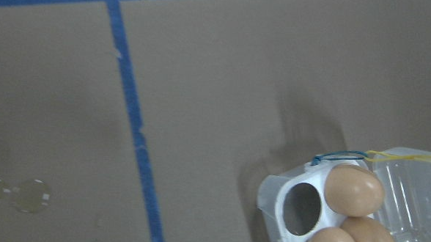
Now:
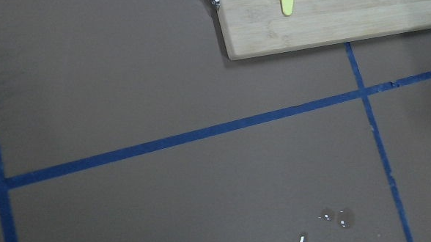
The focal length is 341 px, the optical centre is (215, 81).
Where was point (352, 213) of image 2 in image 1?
[48, 188]
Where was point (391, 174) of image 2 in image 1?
[140, 129]
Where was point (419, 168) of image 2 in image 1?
[199, 124]
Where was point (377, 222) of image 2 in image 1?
[97, 204]
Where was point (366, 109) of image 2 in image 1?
[114, 23]
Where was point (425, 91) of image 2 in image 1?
[234, 10]
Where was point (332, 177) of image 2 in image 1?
[15, 127]
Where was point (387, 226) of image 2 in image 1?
[116, 211]
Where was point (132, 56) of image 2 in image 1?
out of view
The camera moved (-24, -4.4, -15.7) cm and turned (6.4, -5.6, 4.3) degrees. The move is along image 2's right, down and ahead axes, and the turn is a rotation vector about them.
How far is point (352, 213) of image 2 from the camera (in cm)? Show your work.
Match in image 1: (48, 188)
Lens distortion: small
Corrected for the turn = (48, 188) rotated by (-6.4, 5.6, -4.3) degrees = (91, 237)
Disparity in x = 91 - 352 = -261 px
Pixels from centre = 91 - 215 = -124 px
Depth = (focal length * move right - pixels from centre * move ahead) / disparity = (341 * (-24) - (-124) * (-15.7)) / (-261) = (-8184 - 1946.8) / (-261) = -10130.8 / (-261) = 38.8 cm
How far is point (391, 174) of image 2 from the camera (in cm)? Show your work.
Match in image 1: (140, 129)
Lens distortion: small
Corrected for the turn = (140, 129) rotated by (-6.4, 5.6, -4.3) degrees = (178, 172)
Disparity in x = 178 - 391 = -213 px
Pixels from centre = 178 - 215 = -37 px
Depth = (focal length * move right - pixels from centre * move ahead) / disparity = (341 * (-24) - (-37) * (-15.7)) / (-213) = (-8184 - 580.9) / (-213) = -8764.9 / (-213) = 41.1 cm
